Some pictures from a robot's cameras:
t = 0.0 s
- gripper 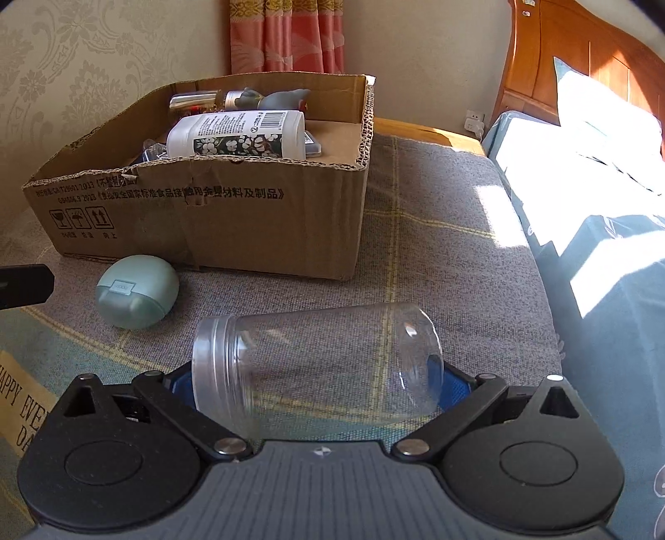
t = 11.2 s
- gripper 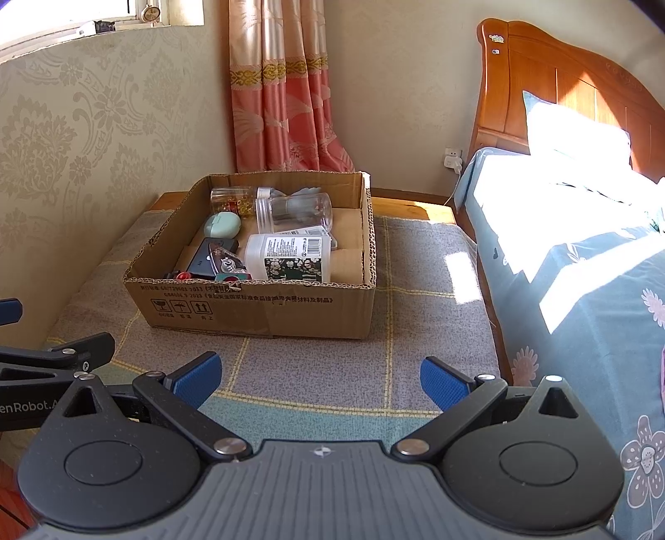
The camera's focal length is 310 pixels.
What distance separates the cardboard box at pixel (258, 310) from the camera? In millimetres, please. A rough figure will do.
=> The z-distance from the camera to the cardboard box at pixel (258, 310) is 281 mm.
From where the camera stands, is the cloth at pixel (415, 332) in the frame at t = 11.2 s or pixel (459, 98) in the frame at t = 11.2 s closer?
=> Checking the cloth at pixel (415, 332) in the frame at t = 11.2 s against pixel (459, 98) in the frame at t = 11.2 s, the one with less depth is the cloth at pixel (415, 332) in the frame at t = 11.2 s.
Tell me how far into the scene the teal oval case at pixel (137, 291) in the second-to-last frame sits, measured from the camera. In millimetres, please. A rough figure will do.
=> The depth of the teal oval case at pixel (137, 291) in the second-to-last frame is 152 mm.
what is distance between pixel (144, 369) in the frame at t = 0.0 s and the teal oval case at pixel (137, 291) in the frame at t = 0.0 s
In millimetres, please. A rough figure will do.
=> The distance separating pixel (144, 369) in the frame at t = 0.0 s and the teal oval case at pixel (137, 291) in the frame at t = 0.0 s is roughly 44 mm.
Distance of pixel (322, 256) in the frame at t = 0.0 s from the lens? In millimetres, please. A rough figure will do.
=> The camera is separated from pixel (322, 256) in the frame at t = 0.0 s by 164 mm.
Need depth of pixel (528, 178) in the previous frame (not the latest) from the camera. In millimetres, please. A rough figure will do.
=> Pixel (528, 178) in the previous frame (not the latest) has a depth from the camera of 721 mm.
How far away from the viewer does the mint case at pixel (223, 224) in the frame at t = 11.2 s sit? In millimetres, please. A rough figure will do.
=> The camera is separated from the mint case at pixel (223, 224) in the frame at t = 11.2 s by 400 mm.
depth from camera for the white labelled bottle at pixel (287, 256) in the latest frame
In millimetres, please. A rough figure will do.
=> The white labelled bottle at pixel (287, 256) in the latest frame lies at roughly 290 mm from the camera.
